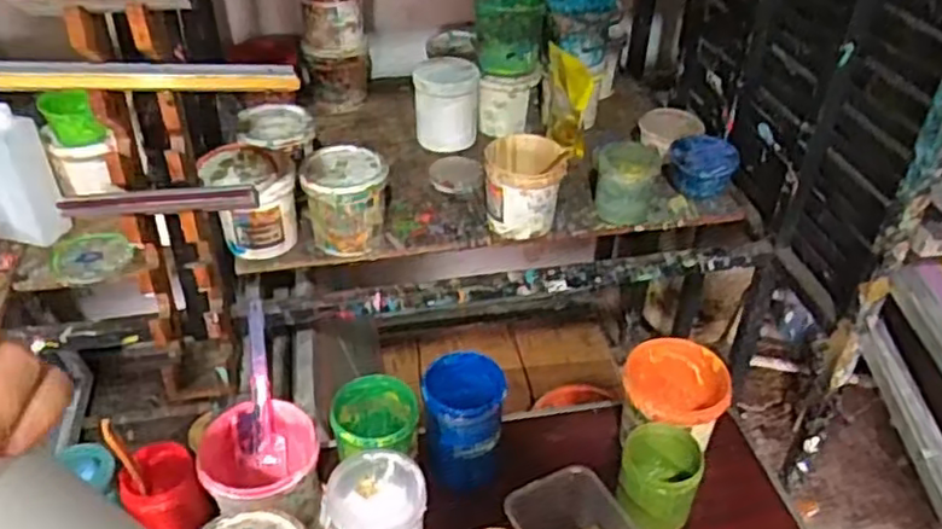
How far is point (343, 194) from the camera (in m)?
1.140
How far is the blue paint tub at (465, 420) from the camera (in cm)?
94.8
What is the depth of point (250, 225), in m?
1.120
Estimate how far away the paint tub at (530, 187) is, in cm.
124.5
